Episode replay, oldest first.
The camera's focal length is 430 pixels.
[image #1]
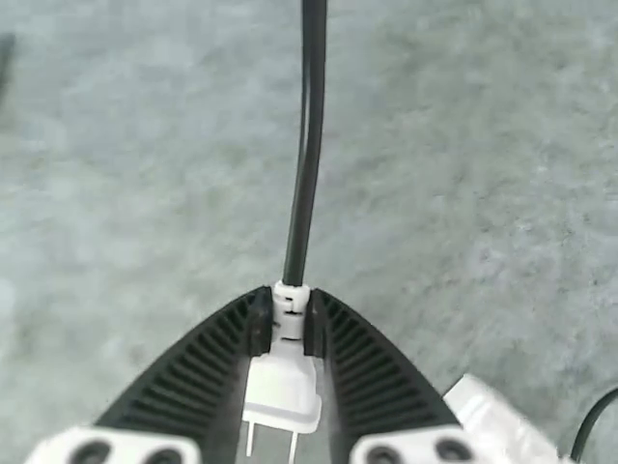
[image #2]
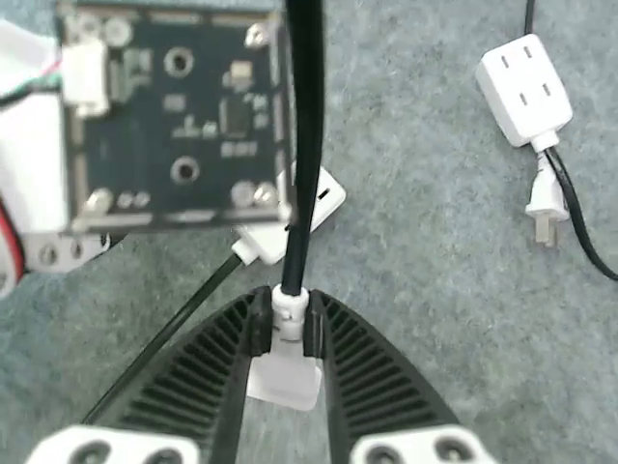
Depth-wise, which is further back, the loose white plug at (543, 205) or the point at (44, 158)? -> The loose white plug at (543, 205) is further.
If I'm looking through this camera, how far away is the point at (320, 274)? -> Close to 21.9cm.
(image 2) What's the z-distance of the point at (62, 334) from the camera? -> 20.3cm.
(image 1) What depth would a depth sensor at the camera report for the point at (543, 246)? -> It's roughly 21.3cm from the lens.
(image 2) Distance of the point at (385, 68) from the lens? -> That's 23.6cm.
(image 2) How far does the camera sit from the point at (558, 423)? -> It's about 22.1cm away.
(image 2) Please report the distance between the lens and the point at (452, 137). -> Depth: 23.5cm.
